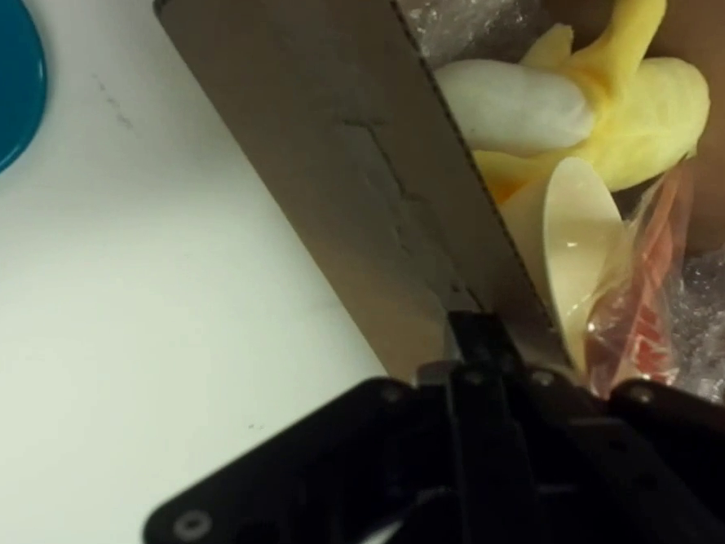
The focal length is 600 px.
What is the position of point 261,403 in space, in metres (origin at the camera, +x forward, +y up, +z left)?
(0.308, -0.068, 0.052)

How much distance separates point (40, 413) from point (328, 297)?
5.68 inches

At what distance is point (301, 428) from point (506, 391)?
0.044 m

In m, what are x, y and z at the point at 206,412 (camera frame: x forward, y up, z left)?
(0.301, -0.071, 0.079)

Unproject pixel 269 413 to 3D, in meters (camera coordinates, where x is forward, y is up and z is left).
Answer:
(0.310, -0.074, 0.048)

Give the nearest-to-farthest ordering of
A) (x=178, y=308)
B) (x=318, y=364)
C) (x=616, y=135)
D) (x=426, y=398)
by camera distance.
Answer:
1. (x=426, y=398)
2. (x=616, y=135)
3. (x=178, y=308)
4. (x=318, y=364)

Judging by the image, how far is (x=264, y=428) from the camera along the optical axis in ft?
1.025

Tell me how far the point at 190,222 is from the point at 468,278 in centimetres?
15.3

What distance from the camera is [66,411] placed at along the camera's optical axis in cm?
28.0

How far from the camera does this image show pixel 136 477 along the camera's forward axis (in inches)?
11.82

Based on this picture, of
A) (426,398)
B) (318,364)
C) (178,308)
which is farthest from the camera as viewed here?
(318,364)

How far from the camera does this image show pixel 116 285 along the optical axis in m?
0.270

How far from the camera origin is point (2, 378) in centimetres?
26.8

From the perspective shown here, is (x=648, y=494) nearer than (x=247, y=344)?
Yes

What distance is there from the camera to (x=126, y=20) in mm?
241

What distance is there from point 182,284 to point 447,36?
16.8 cm

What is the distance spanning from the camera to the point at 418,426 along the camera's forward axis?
121mm

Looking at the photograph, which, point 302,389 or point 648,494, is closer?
point 648,494

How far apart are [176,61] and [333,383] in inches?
6.78

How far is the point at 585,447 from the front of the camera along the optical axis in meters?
0.097

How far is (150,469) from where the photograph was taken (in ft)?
0.989

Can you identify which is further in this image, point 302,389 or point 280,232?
point 302,389
